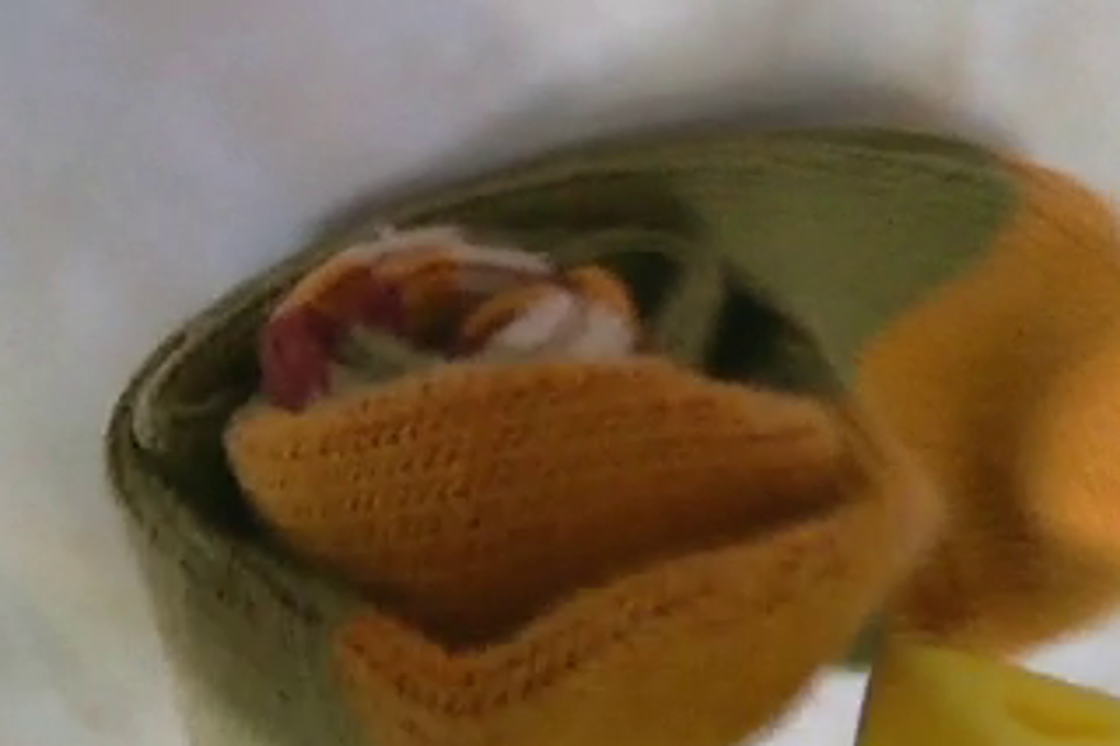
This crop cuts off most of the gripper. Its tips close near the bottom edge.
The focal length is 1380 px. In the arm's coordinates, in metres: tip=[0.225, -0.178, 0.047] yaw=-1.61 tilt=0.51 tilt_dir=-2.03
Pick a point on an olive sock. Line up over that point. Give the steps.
Olive sock: pixel (484, 516)
Where the gripper would land: (365, 702)
Offset right in the picture ≈ 0.008 m
Offset up in the picture ≈ 0.015 m
Picture right, in the arm's axes = (cos(yaw), sin(yaw)) = (cos(-1.61), sin(-1.61)) = (-0.039, -0.999)
Picture up, in the arm's axes = (-sin(yaw), cos(yaw)) = (0.999, -0.039)
Move = offset right * picture right + offset up * picture up = 0.008 * (-0.039, -0.999) + 0.015 * (0.999, -0.039) = (0.015, -0.009) m
Goal = tip + move = (0.225, -0.178) + (0.015, -0.009) = (0.240, -0.187) m
Distance to move = sqrt(0.015^2 + (-0.009)^2) = 0.017 m
Lined up before moving (within 0.02 m)? 0.017 < 0.02, so yes
